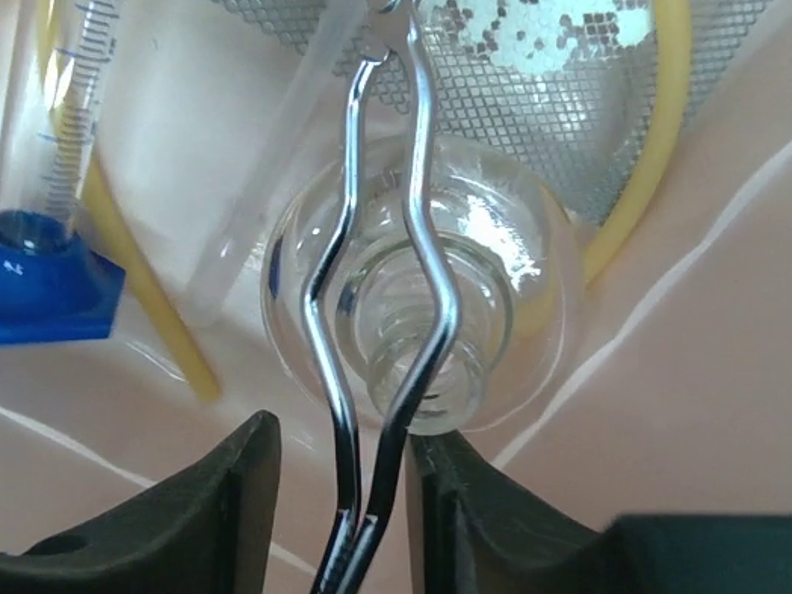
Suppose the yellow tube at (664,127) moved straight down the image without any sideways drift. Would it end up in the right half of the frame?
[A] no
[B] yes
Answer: B
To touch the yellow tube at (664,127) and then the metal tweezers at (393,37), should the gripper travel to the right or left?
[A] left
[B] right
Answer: A
